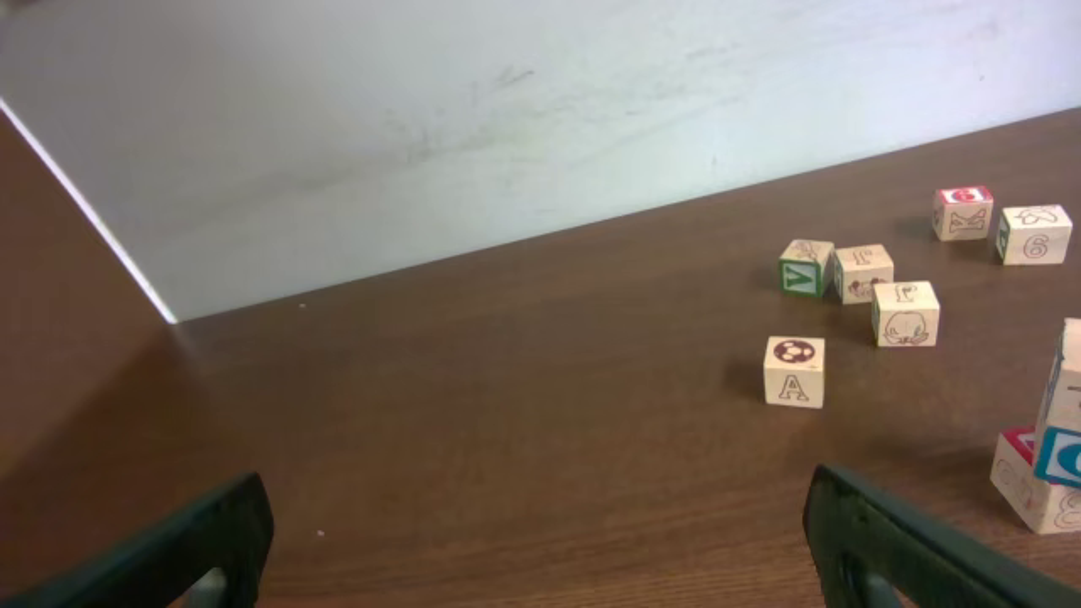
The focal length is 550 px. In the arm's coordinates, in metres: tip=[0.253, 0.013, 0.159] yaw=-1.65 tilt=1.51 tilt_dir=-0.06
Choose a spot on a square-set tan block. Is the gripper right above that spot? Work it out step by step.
Square-set tan block: pixel (794, 365)
Going straight down, the gripper lands: below the image
Error right in the image: about 0.110 m
Error up in the image: about 0.182 m
Image right, in the arm's axes = (cos(yaw), sin(yaw)) = (cos(-1.65), sin(-1.65)) = (-0.079, -0.997)
Image up, in the arm's axes = (-sin(yaw), cos(yaw)) = (0.997, -0.079)
Move = error right * image right + error up * image up = 0.110 * (-0.079, -0.997) + 0.182 * (0.997, -0.079) = (0.173, -0.124) m
New position = tip + move = (0.253, 0.013) + (0.173, -0.124) = (0.426, -0.111) m
Length of the move = sqrt(0.173^2 + (-0.124)^2) = 0.213 m
Lined up (within 0.02 m)? 0.213 >= 0.02, so no
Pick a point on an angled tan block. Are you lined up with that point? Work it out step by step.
Angled tan block: pixel (862, 262)
Going straight down, the gripper lands: below the image
Error right in the image: about 0.188 m
Error up in the image: about 0.270 m
Image right, in the arm's axes = (cos(yaw), sin(yaw)) = (cos(-1.65), sin(-1.65)) = (-0.079, -0.997)
Image up, in the arm's axes = (-sin(yaw), cos(yaw)) = (0.997, -0.079)
Move = error right * image right + error up * image up = 0.188 * (-0.079, -0.997) + 0.270 * (0.997, -0.079) = (0.254, -0.209) m
New position = tip + move = (0.253, 0.013) + (0.254, -0.209) = (0.507, -0.196) m
Length of the move = sqrt(0.254^2 + (-0.209)^2) = 0.329 m
Lined up (within 0.02 m)? 0.329 >= 0.02, so no
